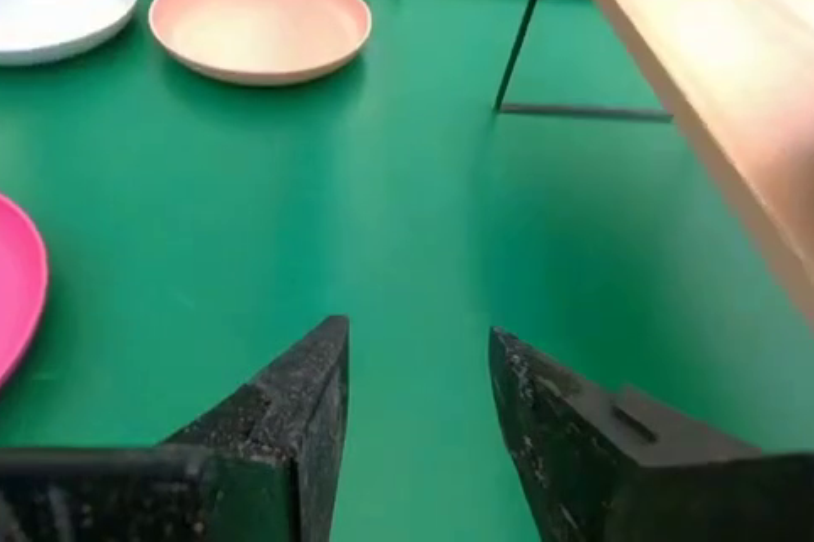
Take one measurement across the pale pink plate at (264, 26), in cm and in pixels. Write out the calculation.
Actual size ≈ 18.7 cm
Opposite edges: (151, 25), (370, 25)
Size in pixels = 370 - 151 = 219 px
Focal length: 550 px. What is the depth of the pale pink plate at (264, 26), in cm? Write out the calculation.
Distance = focal length · actual size / size in pixels = 550 · 18.7 / 219 = 47.0 cm
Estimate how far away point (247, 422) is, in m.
0.064
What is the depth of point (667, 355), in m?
0.312
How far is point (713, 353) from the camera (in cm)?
31.5
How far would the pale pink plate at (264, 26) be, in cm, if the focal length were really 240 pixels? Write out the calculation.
Distance = focal length · actual size / size in pixels = 240 · 18.7 / 219 = 20.5 cm
